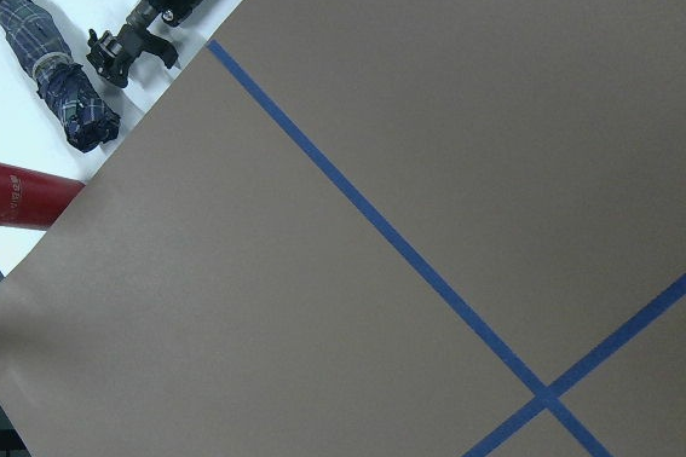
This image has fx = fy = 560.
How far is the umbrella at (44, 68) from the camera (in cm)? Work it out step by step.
Physical size ≈ 5.1 cm
Edge pixels: (31, 78), (69, 52)
Apparent size = √((69 - 31)² + (78 - 52)²) = 46 px
Distance = focal length · physical size / apparent size = 560 · 5.1 / 46 = 62.1 cm
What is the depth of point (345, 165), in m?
0.454
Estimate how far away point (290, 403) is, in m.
0.460
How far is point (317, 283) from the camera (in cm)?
45.6
